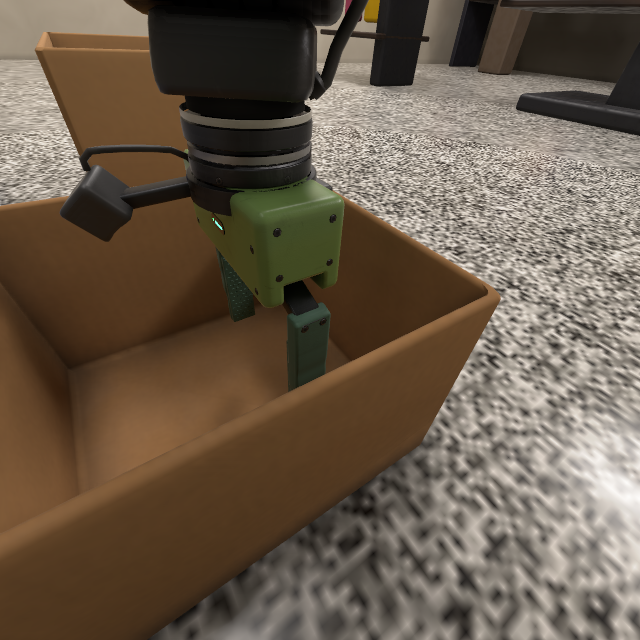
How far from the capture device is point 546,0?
1584 millimetres

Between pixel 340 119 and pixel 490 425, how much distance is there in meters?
1.436

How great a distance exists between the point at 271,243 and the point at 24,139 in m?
1.275

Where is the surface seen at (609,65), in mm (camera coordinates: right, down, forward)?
(3156, -2774, 3478)

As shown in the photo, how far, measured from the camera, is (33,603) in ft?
0.349

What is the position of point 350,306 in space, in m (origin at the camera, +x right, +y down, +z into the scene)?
(0.031, -0.014, 0.322)

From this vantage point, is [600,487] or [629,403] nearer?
[600,487]

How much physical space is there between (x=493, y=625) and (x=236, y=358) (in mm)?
302

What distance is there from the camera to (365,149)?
1050mm

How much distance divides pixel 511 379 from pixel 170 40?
41.1cm

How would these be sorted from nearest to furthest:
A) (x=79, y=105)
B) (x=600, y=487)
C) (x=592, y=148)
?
(x=600, y=487) → (x=79, y=105) → (x=592, y=148)

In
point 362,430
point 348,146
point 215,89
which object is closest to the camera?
point 215,89

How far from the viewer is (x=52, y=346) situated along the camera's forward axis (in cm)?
31.0

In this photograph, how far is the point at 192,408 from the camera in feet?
1.019

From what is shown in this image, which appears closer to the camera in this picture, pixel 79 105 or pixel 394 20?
pixel 79 105

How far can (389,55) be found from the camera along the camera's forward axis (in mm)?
2146

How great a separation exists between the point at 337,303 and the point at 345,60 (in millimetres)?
4452

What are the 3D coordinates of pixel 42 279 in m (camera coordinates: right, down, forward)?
(-0.237, -0.035, 0.272)

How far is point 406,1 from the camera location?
2001 mm

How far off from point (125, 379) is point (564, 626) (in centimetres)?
41.1

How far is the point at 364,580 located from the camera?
22.7cm

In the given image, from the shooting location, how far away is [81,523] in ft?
0.312

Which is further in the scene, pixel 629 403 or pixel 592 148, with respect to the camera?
pixel 592 148
